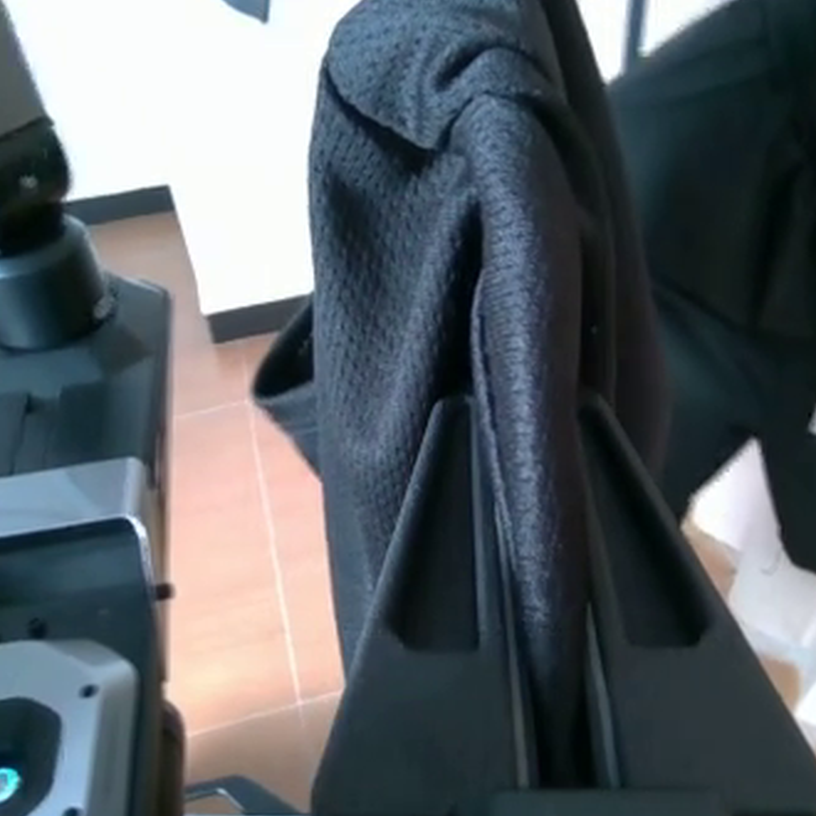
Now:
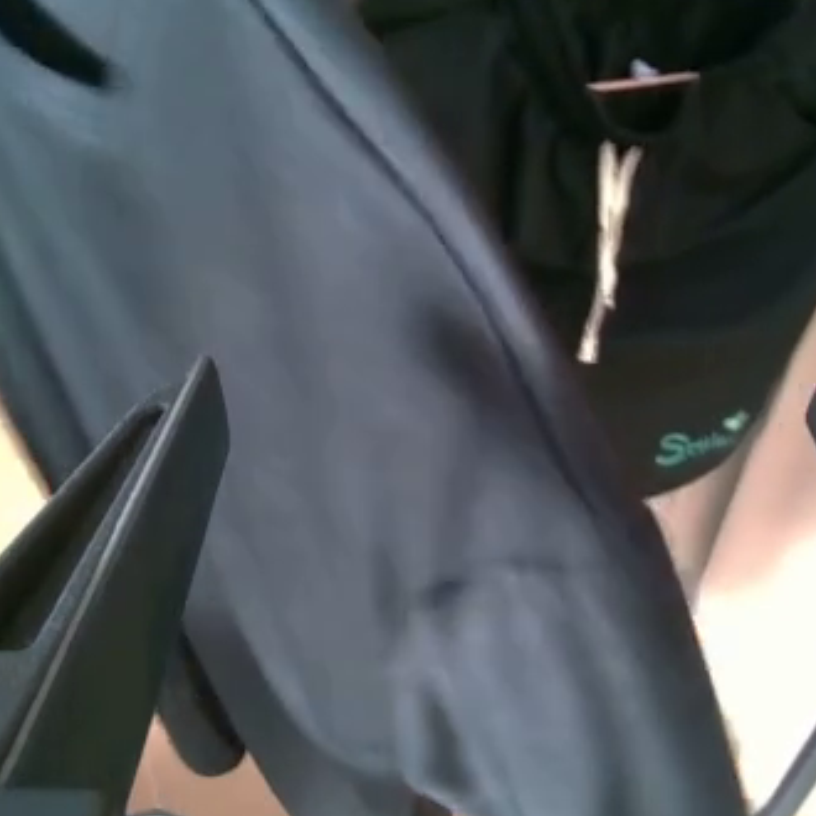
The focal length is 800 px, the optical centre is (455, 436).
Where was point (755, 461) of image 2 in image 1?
out of view
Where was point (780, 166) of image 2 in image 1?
out of view
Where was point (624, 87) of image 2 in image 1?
out of view
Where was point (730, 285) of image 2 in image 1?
out of view
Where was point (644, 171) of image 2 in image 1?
out of view
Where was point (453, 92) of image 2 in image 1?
[723, 164]
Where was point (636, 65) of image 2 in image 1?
out of view
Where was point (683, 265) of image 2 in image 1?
out of view
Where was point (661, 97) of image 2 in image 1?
out of view
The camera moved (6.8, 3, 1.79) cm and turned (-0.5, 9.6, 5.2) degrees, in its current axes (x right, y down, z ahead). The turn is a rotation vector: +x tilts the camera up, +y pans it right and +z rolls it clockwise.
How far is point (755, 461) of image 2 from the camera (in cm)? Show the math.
In image 1: out of view, so can't triangulate
Estimated depth ≈ 83.6 cm
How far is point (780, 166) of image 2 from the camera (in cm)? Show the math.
In image 1: out of view, so can't triangulate
Estimated depth ≈ 57.8 cm
